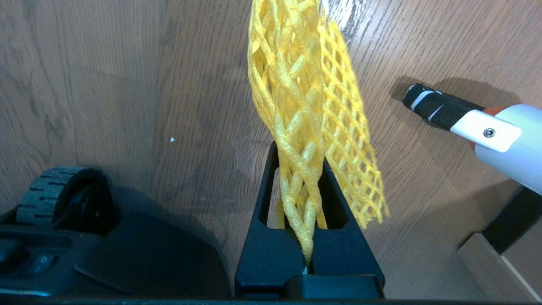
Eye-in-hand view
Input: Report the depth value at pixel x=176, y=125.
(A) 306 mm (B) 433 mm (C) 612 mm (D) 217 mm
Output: (B) 433 mm
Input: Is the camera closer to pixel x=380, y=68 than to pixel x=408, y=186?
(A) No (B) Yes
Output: (B) Yes
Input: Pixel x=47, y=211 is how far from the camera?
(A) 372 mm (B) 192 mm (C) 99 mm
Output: (A) 372 mm
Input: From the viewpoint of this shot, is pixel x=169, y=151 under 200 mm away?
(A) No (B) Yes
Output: (A) No
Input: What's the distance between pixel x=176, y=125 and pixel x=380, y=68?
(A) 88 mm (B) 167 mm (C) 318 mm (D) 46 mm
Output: (C) 318 mm
